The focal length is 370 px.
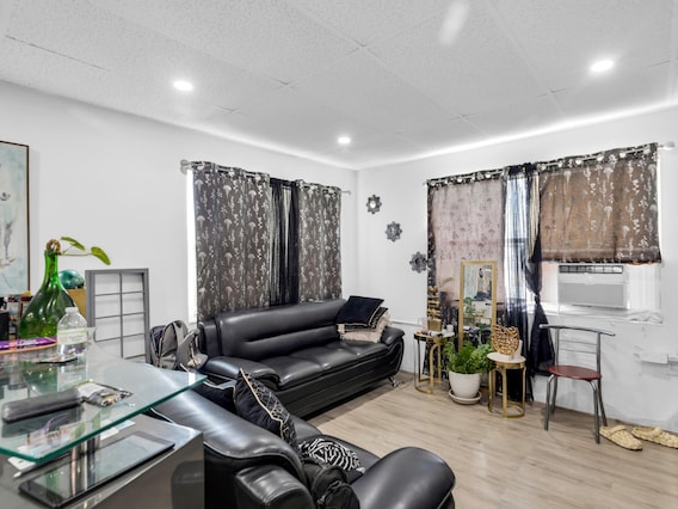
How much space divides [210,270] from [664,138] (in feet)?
13.5

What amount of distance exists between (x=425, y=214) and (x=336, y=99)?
7.02 feet

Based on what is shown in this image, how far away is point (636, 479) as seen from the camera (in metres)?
2.38

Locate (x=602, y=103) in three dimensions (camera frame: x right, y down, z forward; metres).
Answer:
(2.08, -1.19, 2.86)

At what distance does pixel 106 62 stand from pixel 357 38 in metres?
1.52

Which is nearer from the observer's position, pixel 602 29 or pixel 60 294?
pixel 60 294

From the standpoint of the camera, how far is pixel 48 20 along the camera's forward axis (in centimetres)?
191

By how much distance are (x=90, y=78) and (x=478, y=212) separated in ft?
11.7

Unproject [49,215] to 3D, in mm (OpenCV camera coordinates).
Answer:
(-2067, -277, 2778)

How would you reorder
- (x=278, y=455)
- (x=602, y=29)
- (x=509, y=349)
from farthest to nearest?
(x=509, y=349)
(x=602, y=29)
(x=278, y=455)

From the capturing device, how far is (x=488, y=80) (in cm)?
249

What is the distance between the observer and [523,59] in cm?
220

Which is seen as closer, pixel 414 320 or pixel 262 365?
pixel 262 365

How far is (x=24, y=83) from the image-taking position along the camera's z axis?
8.55 ft

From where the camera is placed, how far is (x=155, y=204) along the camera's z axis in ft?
11.0

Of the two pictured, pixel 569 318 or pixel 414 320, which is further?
pixel 414 320

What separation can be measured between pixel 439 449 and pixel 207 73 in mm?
3123

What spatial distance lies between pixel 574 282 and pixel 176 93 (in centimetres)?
377

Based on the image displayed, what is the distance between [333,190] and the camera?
4.82m

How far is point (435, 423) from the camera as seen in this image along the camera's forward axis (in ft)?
10.7

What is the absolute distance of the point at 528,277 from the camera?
11.9 ft

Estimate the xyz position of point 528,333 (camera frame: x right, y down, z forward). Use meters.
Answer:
(1.88, 0.79, 3.63)

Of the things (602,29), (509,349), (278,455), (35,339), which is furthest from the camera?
(509,349)
